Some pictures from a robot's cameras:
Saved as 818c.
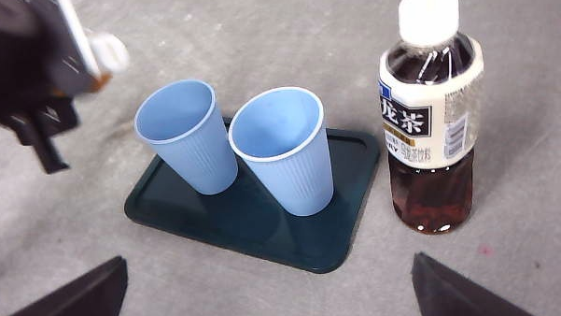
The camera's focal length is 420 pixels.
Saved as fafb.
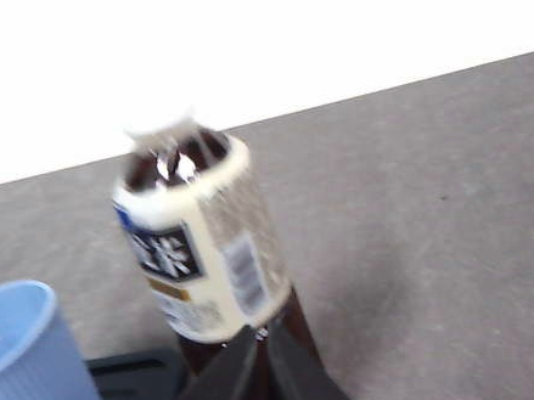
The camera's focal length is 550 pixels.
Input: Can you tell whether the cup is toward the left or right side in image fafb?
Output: left
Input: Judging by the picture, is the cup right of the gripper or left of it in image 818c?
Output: left
